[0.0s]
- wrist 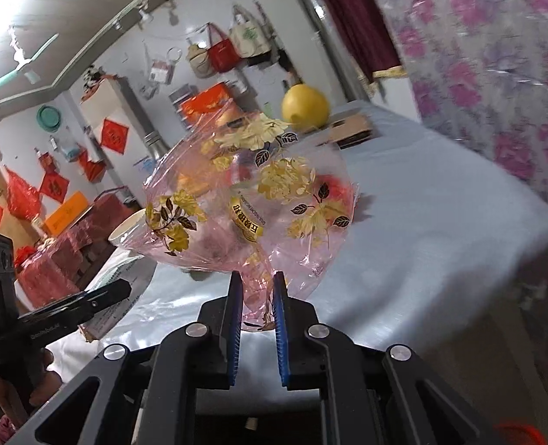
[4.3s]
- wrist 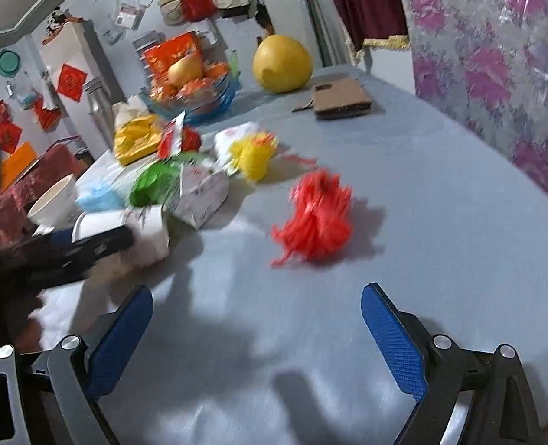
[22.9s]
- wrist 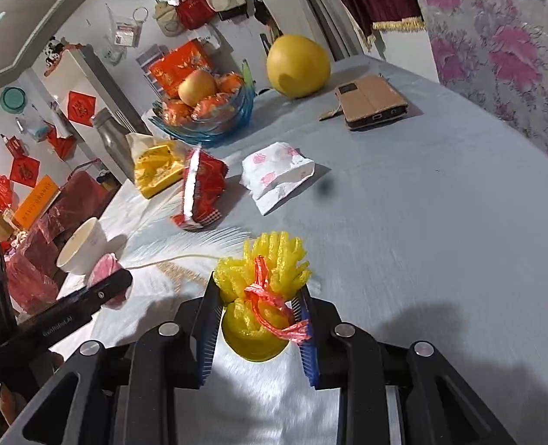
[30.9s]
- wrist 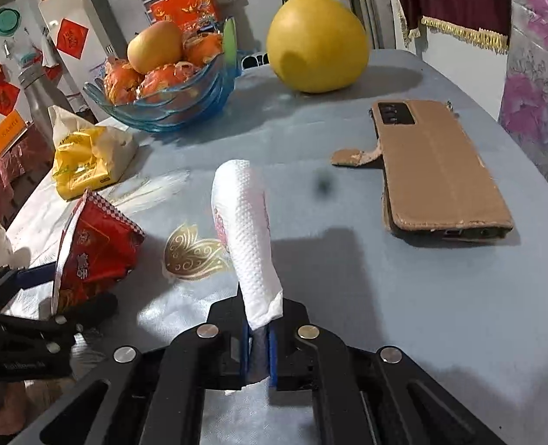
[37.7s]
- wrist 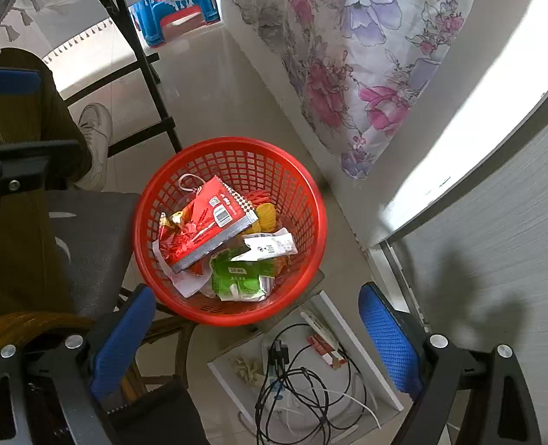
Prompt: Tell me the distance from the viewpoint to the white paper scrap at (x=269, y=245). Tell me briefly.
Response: Depth: 264 mm.

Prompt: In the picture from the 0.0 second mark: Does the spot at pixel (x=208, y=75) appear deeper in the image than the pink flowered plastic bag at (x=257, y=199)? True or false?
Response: True.

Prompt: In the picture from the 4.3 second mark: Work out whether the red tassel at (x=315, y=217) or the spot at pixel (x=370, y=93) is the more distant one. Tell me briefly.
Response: The spot at pixel (x=370, y=93), by depth.

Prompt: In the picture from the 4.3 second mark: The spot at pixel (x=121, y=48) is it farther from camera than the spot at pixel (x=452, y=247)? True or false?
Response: True.

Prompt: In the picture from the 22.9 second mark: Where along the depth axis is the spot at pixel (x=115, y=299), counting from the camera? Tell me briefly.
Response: I'd say 206 mm.

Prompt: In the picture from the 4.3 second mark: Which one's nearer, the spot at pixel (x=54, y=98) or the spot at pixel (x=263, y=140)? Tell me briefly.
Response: That's the spot at pixel (x=263, y=140).

